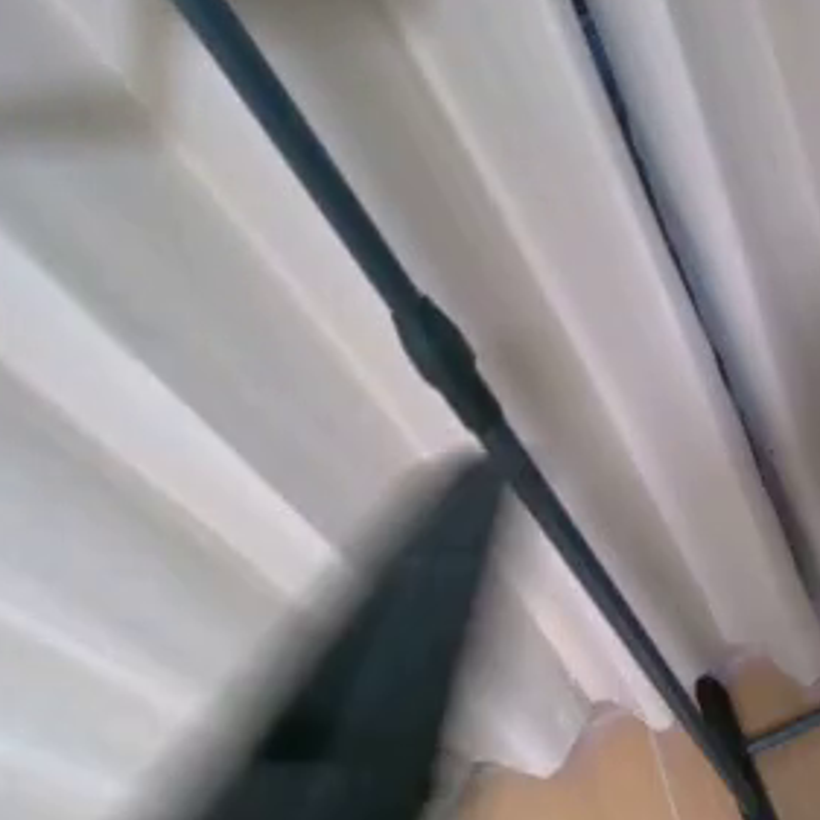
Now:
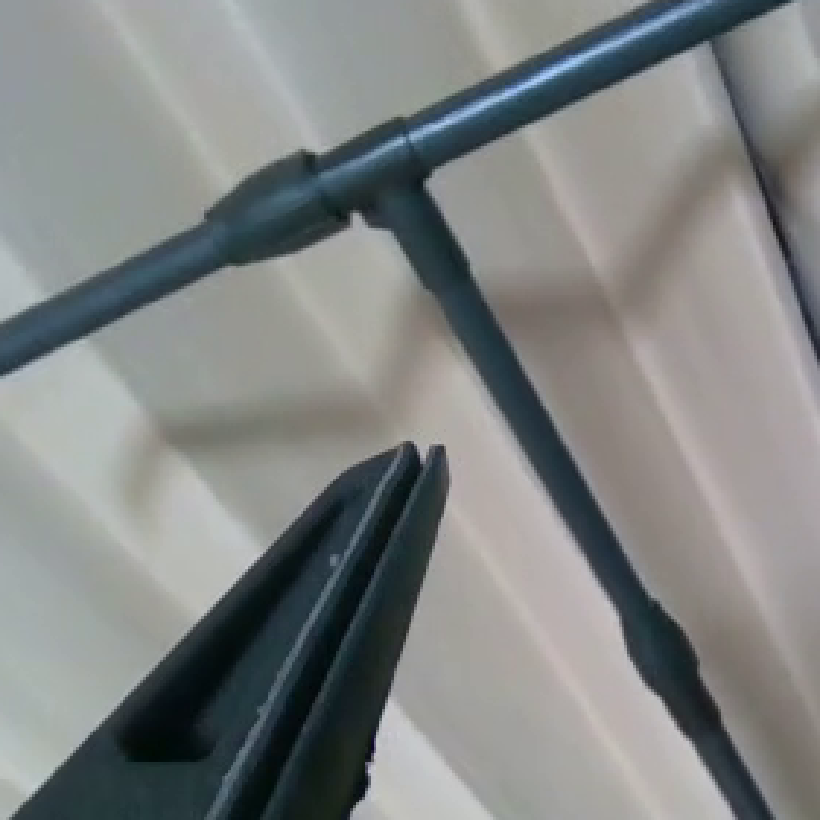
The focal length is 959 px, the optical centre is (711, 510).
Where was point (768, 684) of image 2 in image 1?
[577, 403]
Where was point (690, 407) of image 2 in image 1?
[471, 112]
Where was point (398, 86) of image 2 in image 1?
out of view
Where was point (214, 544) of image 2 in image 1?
out of view
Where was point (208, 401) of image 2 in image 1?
out of view
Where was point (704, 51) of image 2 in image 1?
out of view
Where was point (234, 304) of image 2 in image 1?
out of view
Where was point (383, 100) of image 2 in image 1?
out of view
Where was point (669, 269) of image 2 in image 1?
out of view
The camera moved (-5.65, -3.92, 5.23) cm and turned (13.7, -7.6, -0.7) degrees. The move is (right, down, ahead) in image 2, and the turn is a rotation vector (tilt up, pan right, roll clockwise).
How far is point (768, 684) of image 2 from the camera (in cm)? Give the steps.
Match in image 1: (577, 403)
Lens distortion: small
Corrected for the turn = (577, 403) rotated by (-13.7, 7.6, 0.7) degrees = (705, 633)
Parallax in x = 705 − 768 = -63 px
Pixels from centre = 705 − 711 = -6 px
Depth = (focal length × move right − pixels from centre × move ahead) ÷ parallax = (959 × (-5.65) − (-6) × 5.23) ÷ (-63) = (-5418.35 − (-31.38)) ÷ (-63) = -5386.97 ÷ (-63) = 85.5 cm
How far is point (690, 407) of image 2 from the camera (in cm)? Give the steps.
Match in image 1: (471, 112)
Lens distortion: small
Corrected for the turn = (471, 112) rotated by (-13.7, 7.6, 0.7) degrees = (617, 365)
Parallax in x = 617 − 690 = -73 px
Pixels from centre = 617 − 711 = -94 px
Depth = (focal length × move right − pixels from centre × move ahead) ÷ parallax = (959 × (-5.65) − (-94) × 5.23) ÷ (-73) = (-5418.35 − (-491.62)) ÷ (-73) = -4926.73 ÷ (-73) = 67.5 cm
